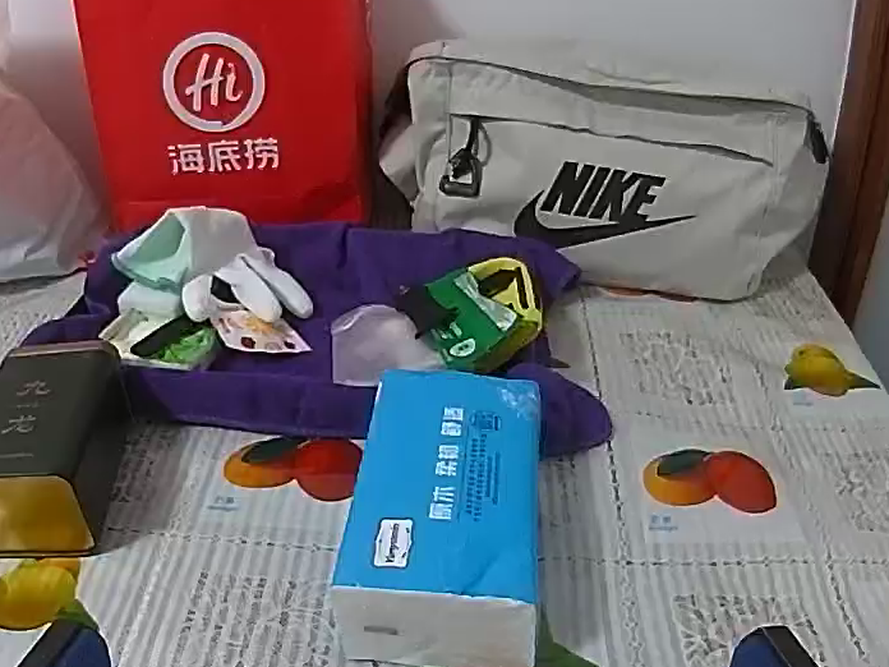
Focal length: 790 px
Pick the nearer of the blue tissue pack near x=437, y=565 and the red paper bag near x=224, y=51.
Pretty sure it's the blue tissue pack.
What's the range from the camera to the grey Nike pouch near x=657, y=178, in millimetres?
About 575 millimetres from the camera.
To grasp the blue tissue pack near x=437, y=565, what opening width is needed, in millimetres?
Roughly 84 millimetres.
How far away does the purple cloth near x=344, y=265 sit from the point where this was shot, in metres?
I'd estimate 0.606 metres.
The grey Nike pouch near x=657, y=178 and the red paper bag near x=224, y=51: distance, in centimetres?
Around 35.4 centimetres, point to point.
